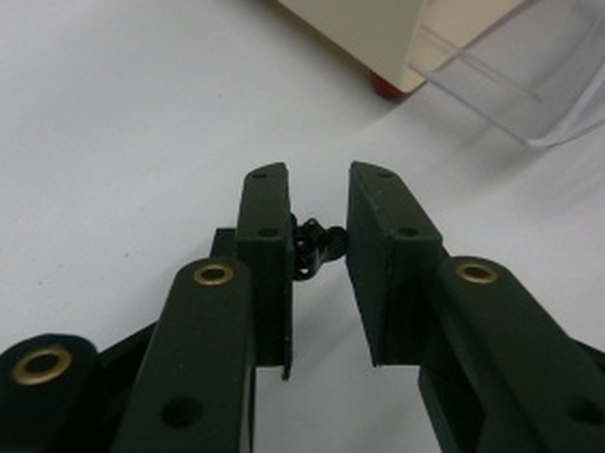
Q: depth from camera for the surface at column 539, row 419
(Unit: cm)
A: 5.1 cm
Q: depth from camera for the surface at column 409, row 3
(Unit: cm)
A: 12.1 cm
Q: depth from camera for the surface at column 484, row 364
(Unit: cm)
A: 6.2 cm
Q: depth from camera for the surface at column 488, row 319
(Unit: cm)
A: 6.6 cm
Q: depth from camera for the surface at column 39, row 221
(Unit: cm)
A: 14.0 cm
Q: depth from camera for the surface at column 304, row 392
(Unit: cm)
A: 11.7 cm
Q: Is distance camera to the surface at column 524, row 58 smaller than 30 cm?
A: Yes
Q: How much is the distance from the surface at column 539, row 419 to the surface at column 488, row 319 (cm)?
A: 1.7 cm
